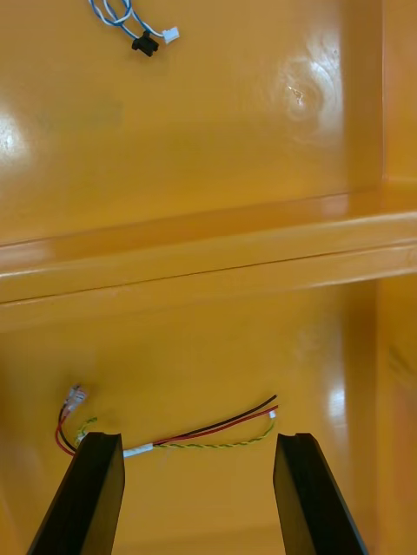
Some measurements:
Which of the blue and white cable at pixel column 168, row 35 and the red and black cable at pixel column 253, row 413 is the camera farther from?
red and black cable
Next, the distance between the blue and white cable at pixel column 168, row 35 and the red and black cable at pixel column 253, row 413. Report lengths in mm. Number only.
250
